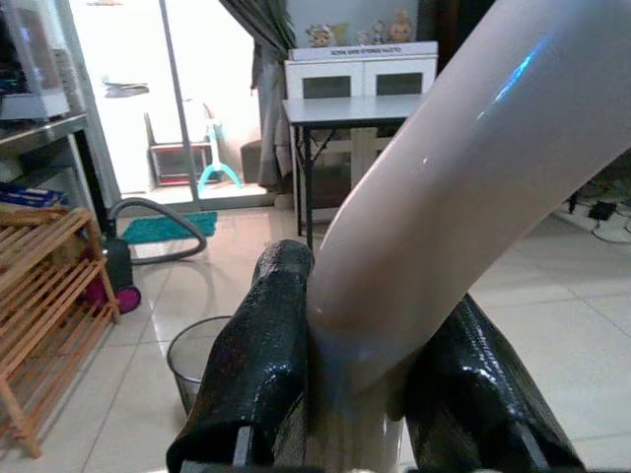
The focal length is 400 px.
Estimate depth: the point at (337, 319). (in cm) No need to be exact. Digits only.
6

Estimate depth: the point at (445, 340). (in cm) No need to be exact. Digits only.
6

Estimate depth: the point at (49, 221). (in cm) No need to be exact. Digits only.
113

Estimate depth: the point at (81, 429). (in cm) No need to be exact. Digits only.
99

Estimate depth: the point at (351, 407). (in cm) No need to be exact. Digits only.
7

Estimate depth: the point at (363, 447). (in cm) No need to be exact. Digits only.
7

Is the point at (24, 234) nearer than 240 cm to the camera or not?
Yes.

